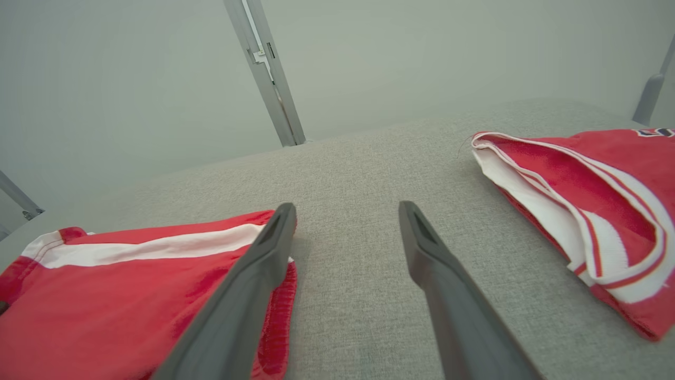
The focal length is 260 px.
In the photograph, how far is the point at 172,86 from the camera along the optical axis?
0.66 metres

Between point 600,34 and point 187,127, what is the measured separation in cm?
107.5

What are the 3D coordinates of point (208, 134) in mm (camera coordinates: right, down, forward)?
(-371, -156, 742)

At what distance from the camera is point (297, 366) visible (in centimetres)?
16.0

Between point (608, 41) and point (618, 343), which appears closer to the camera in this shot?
point (618, 343)

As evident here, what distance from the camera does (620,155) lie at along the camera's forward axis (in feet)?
0.64

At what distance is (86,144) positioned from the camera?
757 millimetres

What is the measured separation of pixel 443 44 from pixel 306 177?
518 millimetres

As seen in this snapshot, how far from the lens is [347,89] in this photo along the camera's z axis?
676mm

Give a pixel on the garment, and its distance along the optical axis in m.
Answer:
(132, 295), 0.202 m

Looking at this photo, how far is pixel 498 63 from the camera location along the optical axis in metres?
0.63

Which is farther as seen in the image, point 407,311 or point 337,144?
point 337,144

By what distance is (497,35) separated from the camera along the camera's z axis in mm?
592

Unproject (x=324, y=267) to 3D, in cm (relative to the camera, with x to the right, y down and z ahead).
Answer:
(-1.1, 6.3, 21.0)

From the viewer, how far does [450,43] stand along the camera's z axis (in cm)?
60.5

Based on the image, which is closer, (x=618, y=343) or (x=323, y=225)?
(x=618, y=343)

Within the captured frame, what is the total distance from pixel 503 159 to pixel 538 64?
2.017 feet

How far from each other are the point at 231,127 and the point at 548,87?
85.2cm
